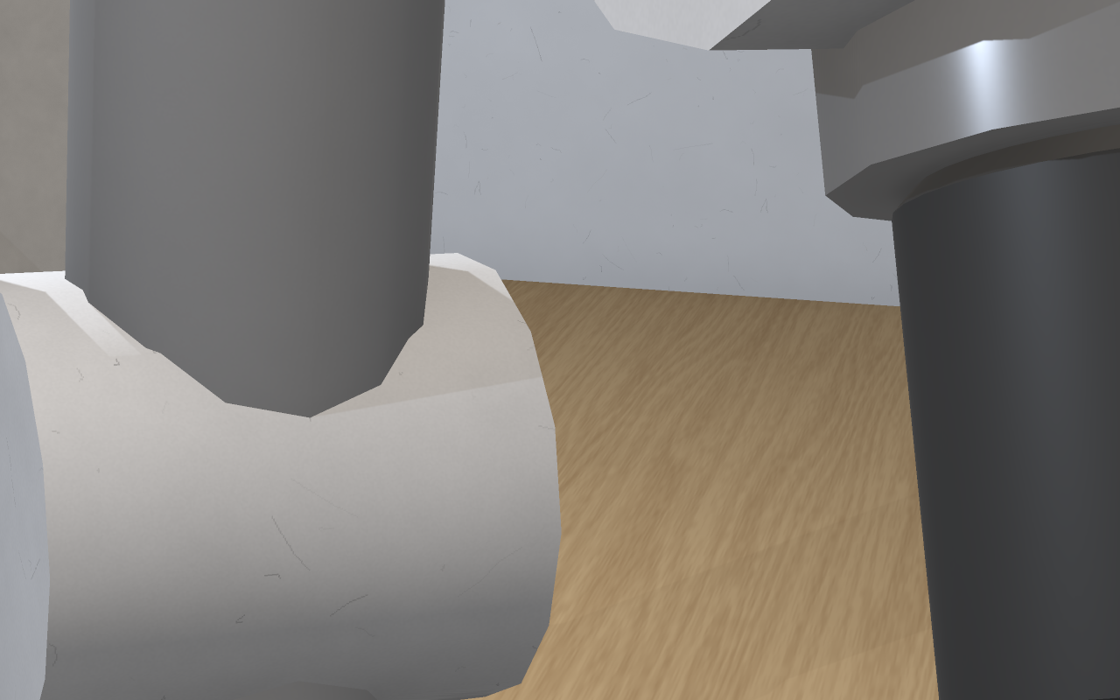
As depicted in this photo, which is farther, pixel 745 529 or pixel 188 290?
pixel 745 529

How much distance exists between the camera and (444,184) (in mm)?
1811

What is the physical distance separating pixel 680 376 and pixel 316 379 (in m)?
0.958

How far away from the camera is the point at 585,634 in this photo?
108.9 centimetres

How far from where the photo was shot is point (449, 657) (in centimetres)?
62.9

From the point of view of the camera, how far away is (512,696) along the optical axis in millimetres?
1015

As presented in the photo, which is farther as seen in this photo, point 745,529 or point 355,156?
point 745,529

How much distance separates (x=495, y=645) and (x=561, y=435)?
0.776m

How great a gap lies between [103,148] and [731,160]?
1202 mm

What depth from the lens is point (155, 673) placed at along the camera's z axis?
0.596 metres

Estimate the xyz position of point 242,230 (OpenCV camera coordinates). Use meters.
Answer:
(-0.068, -0.026, 0.585)

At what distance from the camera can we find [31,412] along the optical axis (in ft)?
1.908

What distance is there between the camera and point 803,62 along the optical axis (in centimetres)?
175.1

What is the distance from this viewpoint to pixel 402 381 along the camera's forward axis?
61.3cm

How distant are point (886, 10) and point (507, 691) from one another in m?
0.747

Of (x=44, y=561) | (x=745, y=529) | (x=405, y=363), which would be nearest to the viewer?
(x=44, y=561)

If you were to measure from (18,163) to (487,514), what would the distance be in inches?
96.81

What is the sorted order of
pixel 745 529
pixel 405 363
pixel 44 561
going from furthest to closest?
1. pixel 745 529
2. pixel 405 363
3. pixel 44 561

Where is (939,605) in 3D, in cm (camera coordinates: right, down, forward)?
(4.3, 2.9, 30.4)

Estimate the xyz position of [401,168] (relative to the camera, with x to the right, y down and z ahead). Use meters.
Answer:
(-0.035, -0.040, 0.600)

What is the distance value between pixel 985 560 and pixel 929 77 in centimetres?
5.2

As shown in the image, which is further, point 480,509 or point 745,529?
point 745,529

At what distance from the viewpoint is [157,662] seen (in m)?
0.593
